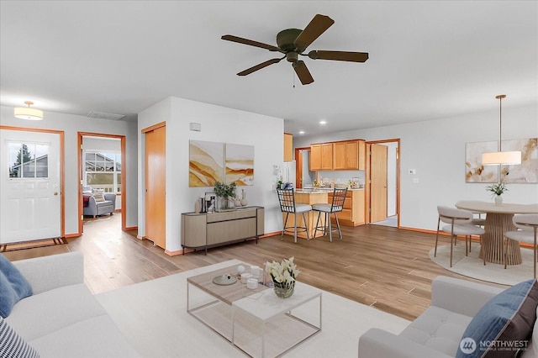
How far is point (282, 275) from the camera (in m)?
2.127
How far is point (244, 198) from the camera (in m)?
5.428
